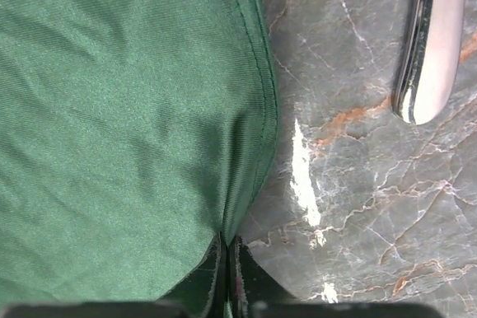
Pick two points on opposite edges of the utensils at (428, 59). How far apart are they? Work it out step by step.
Actual span ≈ 2.1 cm
Edges: (400, 53), (456, 66)
Apparent span = √((456 - 400)² + (66 - 53)²) = 57 px
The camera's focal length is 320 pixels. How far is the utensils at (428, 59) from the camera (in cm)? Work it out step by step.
Distance from the camera = focal length · actual span / apparent span = 320 · 2.1 / 57 = 11.8 cm
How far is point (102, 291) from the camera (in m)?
0.169
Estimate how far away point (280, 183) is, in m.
0.140
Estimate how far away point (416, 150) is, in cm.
13.1
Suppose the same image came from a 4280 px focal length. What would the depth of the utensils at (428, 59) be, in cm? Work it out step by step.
Distance from the camera = focal length · actual span / apparent span = 4280 · 2.1 / 57 = 157.7 cm
